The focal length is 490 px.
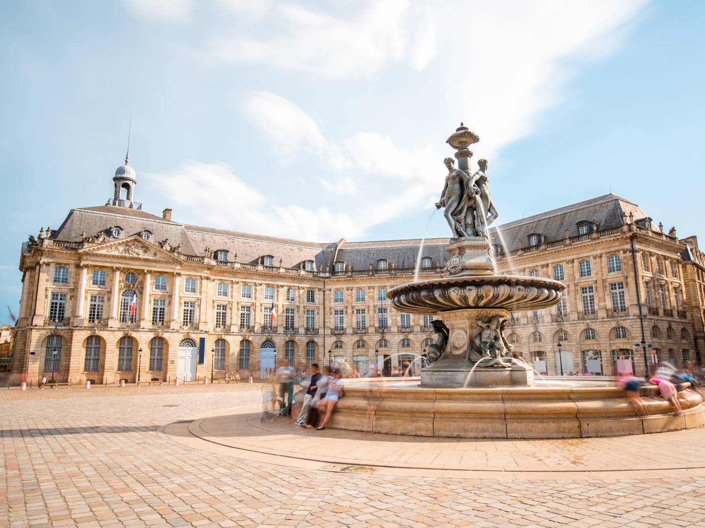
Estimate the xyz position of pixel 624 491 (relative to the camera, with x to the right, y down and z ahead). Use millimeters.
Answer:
(2862, 2395, 5169)

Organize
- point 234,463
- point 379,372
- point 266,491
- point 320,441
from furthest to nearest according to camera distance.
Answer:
point 379,372 → point 320,441 → point 234,463 → point 266,491

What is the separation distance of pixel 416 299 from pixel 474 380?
7.04 feet

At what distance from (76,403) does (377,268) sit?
1473 inches

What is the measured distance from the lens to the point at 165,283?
4502cm

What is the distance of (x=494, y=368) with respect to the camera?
35.3ft

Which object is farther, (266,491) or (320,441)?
(320,441)

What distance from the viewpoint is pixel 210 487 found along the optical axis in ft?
18.9

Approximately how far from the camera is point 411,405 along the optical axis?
28.3ft

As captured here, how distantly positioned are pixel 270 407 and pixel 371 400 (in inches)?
228

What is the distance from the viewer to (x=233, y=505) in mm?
4985

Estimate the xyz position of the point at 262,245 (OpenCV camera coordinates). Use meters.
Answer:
(-10.03, -2.03, 54.70)

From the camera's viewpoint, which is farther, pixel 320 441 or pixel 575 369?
pixel 575 369

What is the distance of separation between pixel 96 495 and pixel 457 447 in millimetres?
4875

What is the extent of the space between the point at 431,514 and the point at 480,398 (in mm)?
4046

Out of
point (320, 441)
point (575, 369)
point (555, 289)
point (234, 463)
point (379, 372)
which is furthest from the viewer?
point (575, 369)

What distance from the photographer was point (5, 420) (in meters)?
13.4

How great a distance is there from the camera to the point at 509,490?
5.31 metres

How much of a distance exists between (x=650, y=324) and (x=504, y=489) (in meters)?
37.9

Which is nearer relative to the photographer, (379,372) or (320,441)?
(320,441)

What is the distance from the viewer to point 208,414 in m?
14.2

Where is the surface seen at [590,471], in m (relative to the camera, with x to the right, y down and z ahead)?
(2.88, 2.51, 5.96)

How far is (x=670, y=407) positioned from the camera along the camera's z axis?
8783 mm
